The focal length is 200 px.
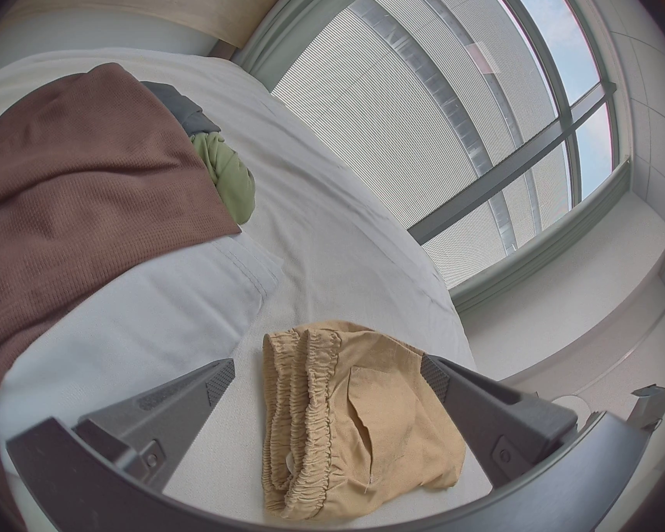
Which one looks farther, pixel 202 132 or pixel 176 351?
pixel 202 132

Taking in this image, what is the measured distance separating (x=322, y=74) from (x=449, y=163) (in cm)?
95.1

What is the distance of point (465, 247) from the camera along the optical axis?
1.48 meters

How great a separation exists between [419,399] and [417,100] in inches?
52.91

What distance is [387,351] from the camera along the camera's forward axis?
0.26m

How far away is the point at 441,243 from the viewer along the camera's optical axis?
1.46 m

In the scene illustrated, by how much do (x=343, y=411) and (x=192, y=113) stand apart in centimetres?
37.0

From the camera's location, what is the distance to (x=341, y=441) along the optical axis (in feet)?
0.44

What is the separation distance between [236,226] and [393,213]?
1363 mm

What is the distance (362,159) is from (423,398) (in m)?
1.21

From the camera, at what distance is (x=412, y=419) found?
0.22 m

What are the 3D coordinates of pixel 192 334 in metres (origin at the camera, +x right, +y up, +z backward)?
(-0.095, -0.047, -0.114)

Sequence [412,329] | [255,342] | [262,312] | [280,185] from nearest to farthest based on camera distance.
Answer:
[255,342] → [262,312] → [280,185] → [412,329]

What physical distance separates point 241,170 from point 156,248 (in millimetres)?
151

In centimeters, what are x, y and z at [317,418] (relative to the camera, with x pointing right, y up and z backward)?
(-1.0, -11.2, -12.5)

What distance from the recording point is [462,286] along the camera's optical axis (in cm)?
167.1

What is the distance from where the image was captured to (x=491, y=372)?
1.43m

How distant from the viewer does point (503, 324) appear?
1.53 metres

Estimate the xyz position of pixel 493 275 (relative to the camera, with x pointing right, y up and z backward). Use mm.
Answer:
(1444, -91, -1513)

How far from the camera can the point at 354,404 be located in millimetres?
177

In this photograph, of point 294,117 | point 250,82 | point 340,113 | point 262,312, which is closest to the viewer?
point 262,312

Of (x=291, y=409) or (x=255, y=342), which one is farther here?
(x=255, y=342)
